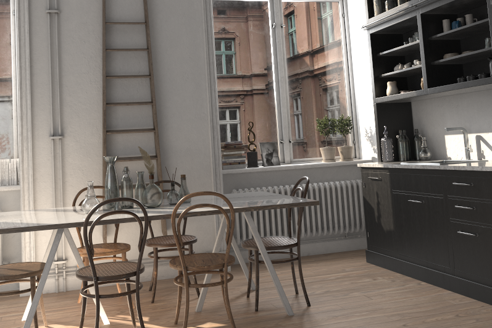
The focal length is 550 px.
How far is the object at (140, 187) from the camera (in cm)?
411.0
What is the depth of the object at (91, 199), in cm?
381.4
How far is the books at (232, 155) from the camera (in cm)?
573.6
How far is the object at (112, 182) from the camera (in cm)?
409.8
